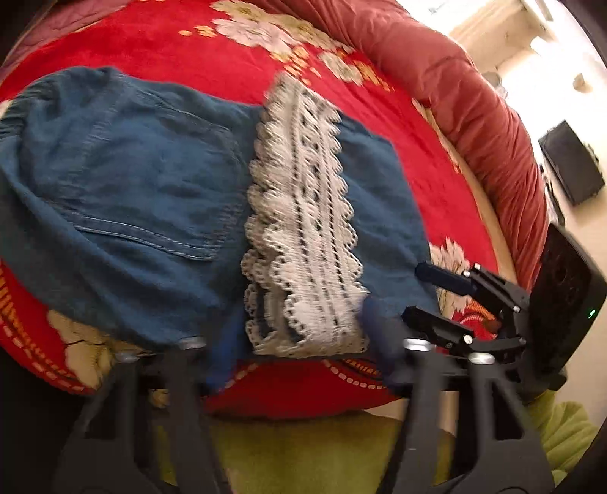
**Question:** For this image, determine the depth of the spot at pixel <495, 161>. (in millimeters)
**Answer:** The camera is 555 mm from the spot at pixel <495, 161>.

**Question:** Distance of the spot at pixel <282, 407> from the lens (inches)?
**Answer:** Close to 4.5 in.

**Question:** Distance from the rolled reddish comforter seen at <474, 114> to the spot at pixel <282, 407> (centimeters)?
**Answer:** About 85.7 cm apart.

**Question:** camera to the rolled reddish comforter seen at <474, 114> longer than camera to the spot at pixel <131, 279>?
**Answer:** yes

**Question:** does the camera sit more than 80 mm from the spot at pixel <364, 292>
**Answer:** yes

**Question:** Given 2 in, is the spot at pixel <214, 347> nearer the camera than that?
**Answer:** no

